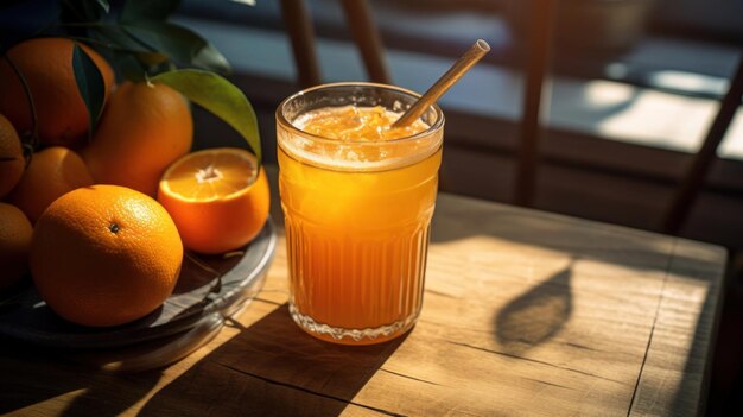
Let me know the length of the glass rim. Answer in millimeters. Approximately 82 millimetres.
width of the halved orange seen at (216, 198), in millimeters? About 61 millimetres, judging by the image.
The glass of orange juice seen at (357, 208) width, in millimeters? About 76 millimetres across.
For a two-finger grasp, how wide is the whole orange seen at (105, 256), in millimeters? Best guess: 74 millimetres.
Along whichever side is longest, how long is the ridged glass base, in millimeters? It measures roughly 61 millimetres.
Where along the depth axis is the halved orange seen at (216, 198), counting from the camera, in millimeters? The halved orange seen at (216, 198) sits about 656 millimetres away.
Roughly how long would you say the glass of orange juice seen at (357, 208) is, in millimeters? That's around 132 millimetres.
